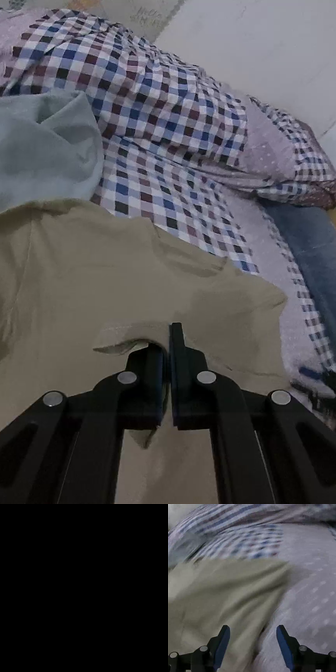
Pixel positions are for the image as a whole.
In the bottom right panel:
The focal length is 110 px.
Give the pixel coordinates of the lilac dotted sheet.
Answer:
(322, 604)

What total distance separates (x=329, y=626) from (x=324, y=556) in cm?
23.1

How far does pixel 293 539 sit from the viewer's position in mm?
372

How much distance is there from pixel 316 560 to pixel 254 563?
17.9 cm

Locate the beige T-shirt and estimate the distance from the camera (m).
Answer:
(213, 590), 0.261 m

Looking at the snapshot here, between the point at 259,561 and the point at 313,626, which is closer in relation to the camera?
the point at 313,626

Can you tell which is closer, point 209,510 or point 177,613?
point 177,613

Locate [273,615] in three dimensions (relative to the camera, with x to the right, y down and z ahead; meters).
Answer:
(0.039, 0.048, 0.188)

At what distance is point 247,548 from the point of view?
386mm

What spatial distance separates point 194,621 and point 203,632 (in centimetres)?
4.0

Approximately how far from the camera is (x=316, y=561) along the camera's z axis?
0.27 m

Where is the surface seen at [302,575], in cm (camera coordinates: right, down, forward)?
(12.2, -3.2, 24.3)

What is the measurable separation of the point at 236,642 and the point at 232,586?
0.13m

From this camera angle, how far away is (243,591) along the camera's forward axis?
241 mm

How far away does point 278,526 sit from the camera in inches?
18.24

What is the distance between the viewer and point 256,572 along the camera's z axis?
272 mm

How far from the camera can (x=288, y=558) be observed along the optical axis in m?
0.29

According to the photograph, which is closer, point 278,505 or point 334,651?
point 334,651

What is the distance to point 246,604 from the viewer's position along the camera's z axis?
0.22 meters
